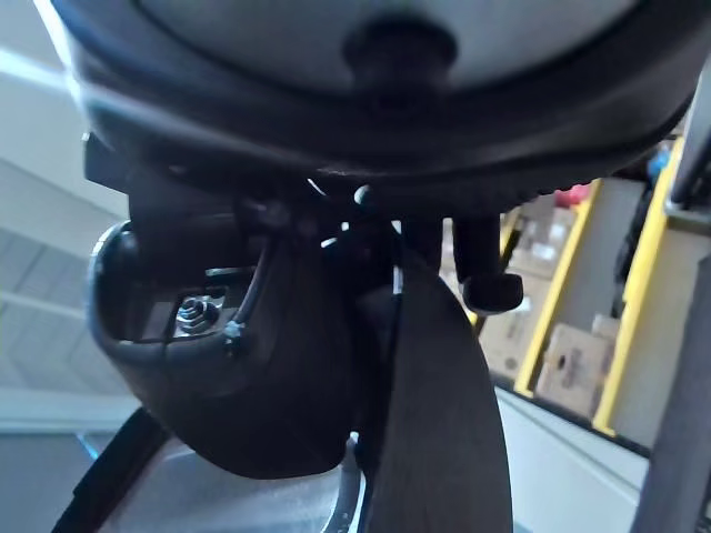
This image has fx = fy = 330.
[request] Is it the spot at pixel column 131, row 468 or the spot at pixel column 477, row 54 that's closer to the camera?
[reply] spot at pixel column 477, row 54
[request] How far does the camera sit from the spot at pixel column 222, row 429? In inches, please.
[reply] 2.5
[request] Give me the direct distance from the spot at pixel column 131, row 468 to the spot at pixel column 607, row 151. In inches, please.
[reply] 7.8
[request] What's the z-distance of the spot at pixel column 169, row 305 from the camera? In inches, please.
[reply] 2.4
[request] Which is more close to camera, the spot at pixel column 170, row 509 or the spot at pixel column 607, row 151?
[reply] spot at pixel column 607, row 151
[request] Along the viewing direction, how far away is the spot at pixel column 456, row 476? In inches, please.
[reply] 2.5
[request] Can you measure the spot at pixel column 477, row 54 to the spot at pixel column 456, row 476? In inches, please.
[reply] 2.8
